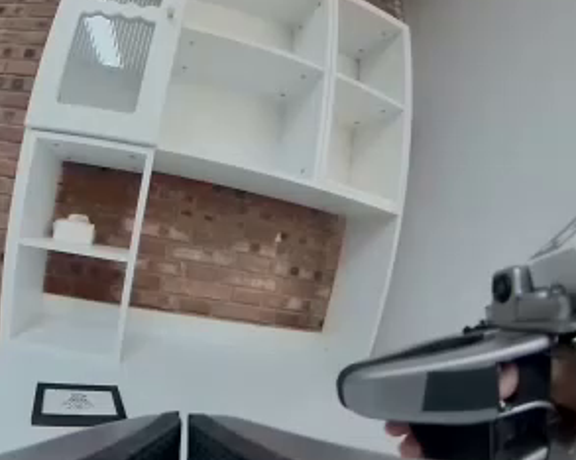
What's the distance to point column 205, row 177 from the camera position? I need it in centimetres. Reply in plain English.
From where the picture was taken, point column 205, row 177 is about 85.5 centimeters away.
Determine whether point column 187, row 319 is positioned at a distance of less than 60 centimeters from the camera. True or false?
False
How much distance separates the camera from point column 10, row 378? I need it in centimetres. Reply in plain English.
Point column 10, row 378 lies at roughly 33.5 centimeters from the camera.
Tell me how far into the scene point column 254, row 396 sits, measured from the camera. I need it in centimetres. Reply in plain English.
Point column 254, row 396 appears at a camera distance of 61.2 centimeters.
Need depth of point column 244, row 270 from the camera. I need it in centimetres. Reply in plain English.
Along the camera's viewing axis, point column 244, row 270 is 104.8 centimeters out.
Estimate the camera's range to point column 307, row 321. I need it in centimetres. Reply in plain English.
The camera is separated from point column 307, row 321 by 118.1 centimeters.
